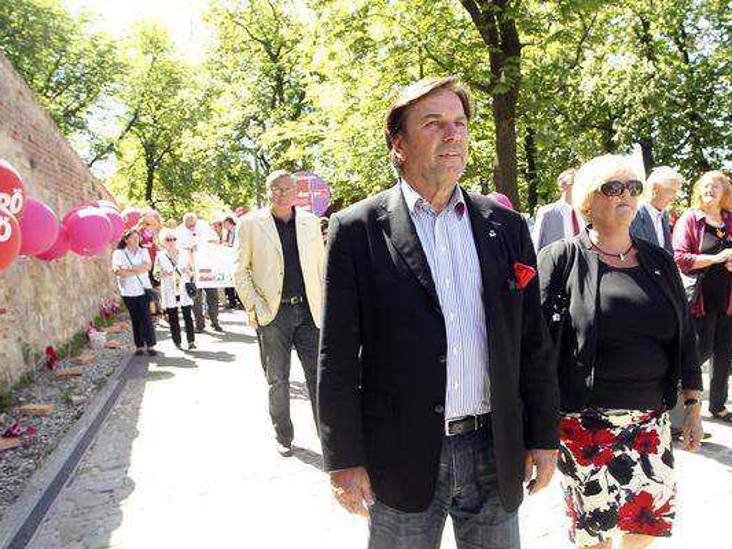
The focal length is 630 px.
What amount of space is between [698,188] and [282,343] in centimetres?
364

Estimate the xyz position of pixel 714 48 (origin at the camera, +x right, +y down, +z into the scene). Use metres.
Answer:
(12.74, -8.25, 22.92)

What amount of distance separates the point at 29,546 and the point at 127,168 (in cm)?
4241

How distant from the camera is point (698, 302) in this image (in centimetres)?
535

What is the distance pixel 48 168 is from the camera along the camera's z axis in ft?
38.4

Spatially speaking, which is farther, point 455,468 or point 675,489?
point 675,489

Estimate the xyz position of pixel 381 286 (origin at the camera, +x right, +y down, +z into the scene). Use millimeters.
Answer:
(47, 37, 1970)

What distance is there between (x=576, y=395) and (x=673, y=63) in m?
24.2

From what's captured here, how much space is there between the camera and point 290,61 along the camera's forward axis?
2916 cm

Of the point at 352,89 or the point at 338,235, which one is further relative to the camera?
the point at 352,89

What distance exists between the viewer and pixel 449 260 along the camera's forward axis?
2043mm

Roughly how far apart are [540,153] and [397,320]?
2389 cm

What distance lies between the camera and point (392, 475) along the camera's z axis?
1.98 m

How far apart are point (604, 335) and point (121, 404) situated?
20.4ft

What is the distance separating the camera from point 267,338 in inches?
205

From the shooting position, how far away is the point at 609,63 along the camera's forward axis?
2411 centimetres

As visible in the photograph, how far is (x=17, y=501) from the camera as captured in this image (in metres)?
4.49

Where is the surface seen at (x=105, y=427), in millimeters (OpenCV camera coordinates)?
(-2673, 1568, 6460)

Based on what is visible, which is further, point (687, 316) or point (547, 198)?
point (547, 198)

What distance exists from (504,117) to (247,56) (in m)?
22.1

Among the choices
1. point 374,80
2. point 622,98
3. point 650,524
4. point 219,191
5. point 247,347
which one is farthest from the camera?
point 219,191

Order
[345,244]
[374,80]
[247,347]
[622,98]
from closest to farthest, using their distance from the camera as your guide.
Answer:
1. [345,244]
2. [247,347]
3. [374,80]
4. [622,98]

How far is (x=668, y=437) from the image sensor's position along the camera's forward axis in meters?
2.81
